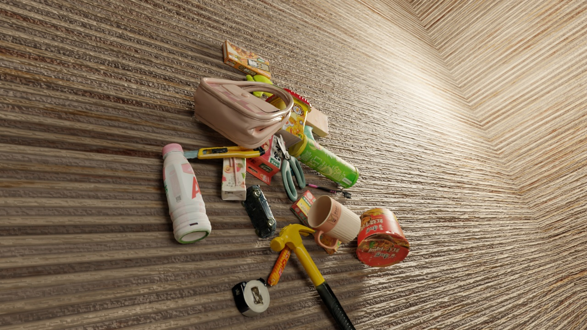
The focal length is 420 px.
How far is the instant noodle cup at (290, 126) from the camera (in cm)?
113.0
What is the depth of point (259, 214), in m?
0.905
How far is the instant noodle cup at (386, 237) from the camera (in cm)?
113.1
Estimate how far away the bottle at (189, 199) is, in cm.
80.4
